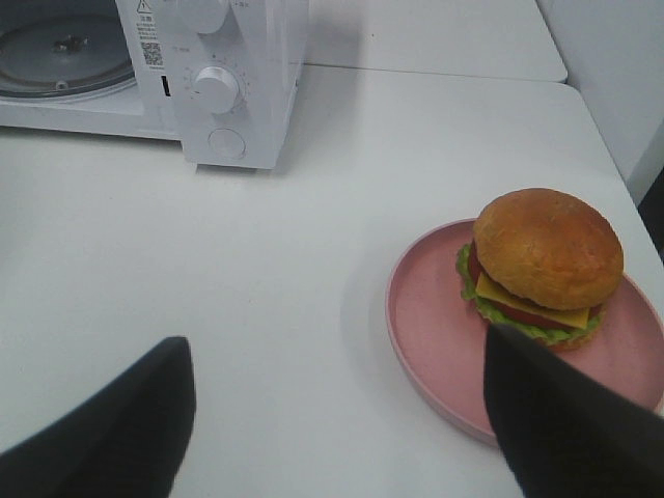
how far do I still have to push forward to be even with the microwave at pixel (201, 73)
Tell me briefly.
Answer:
The microwave: 36.6 cm.
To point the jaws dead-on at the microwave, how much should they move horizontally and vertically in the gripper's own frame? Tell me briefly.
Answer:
10.7 cm to the left and 4.5 cm up, roughly.
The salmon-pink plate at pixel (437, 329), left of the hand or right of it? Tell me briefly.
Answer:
Right, judging by the image.
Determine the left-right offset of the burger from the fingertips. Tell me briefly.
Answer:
Maybe 14.2 cm to the right.
